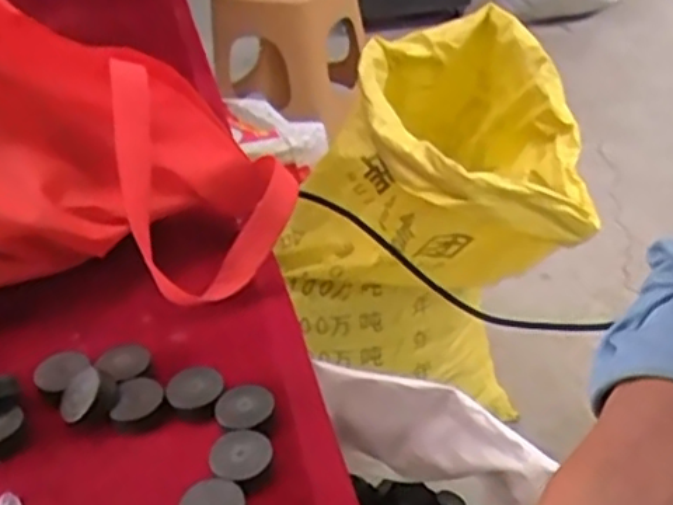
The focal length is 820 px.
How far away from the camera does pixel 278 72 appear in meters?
2.294

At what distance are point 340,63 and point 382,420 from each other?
1.531 m

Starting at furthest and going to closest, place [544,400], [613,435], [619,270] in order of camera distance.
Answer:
1. [619,270]
2. [544,400]
3. [613,435]

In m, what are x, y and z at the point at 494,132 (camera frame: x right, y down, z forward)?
(0.239, -0.182, 1.232)

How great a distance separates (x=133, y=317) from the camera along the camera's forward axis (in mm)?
548

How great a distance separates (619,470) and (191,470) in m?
0.236

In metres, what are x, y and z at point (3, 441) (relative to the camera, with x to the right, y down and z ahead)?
(-0.185, 0.105, 0.454)

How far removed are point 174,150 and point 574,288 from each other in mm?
1308

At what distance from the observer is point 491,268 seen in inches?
42.58

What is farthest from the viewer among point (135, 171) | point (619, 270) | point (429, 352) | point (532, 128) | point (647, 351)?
point (619, 270)

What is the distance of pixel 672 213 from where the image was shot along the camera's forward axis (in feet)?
6.368

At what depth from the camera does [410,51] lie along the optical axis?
1.167m

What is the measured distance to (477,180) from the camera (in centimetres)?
92.5

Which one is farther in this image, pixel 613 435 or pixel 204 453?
pixel 204 453

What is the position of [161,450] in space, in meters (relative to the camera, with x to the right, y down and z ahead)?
(-0.096, 0.109, 0.451)

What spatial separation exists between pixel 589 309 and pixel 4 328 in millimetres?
1389

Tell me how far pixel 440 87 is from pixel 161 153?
2.744ft

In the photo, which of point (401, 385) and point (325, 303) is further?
point (325, 303)

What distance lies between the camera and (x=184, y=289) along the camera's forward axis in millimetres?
559

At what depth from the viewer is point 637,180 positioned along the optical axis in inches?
81.03

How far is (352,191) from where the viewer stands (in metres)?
1.162

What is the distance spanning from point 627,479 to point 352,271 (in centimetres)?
88.6
